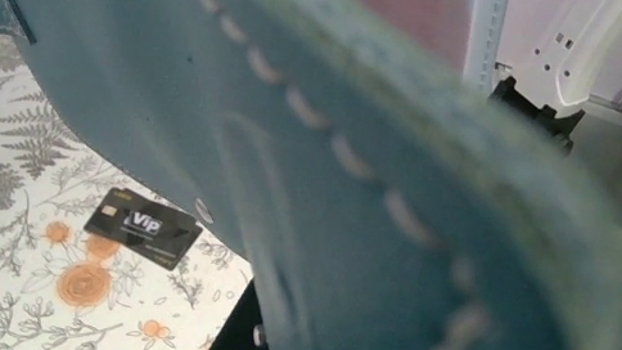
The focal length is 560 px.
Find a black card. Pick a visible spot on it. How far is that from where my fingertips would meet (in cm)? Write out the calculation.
Where the fingertips would meet: at (309, 306), depth ≈ 9.5 cm
Black card: at (147, 225), depth ≈ 49.3 cm
Ahead = object depth − fingertip depth = 49.3 − 9.5 = 39.8 cm
Right of the fingertips ≈ -13.7 cm
Down from the fingertips ≈ 7.2 cm
Straight-line distance = √(ahead² + right² + down²) = √(39.8² + (-13.7)² + 7.2²) = 42.7 cm
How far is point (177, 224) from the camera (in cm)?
50.3
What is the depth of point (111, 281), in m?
0.45
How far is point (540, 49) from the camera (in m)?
0.51
